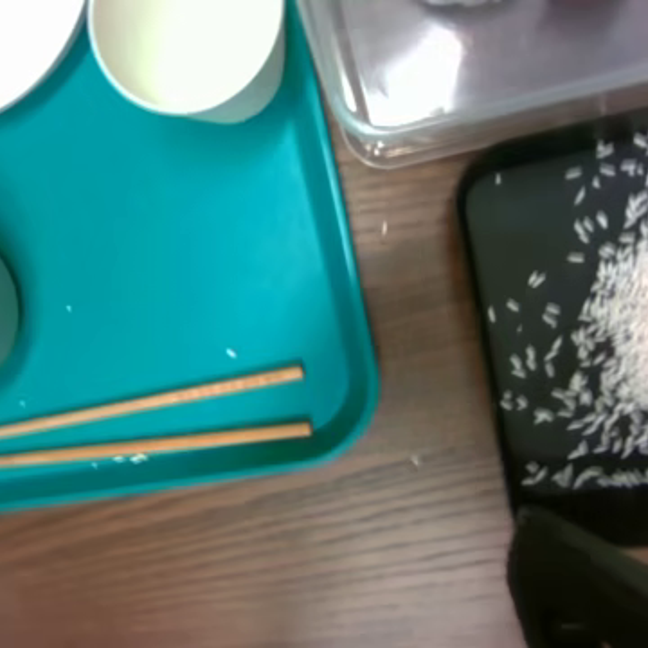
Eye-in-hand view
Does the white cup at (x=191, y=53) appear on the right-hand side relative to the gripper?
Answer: No
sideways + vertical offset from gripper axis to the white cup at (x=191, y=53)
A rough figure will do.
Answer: Left by 2 cm / up by 7 cm.
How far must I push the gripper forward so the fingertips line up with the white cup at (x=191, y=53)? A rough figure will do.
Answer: Approximately 18 cm.
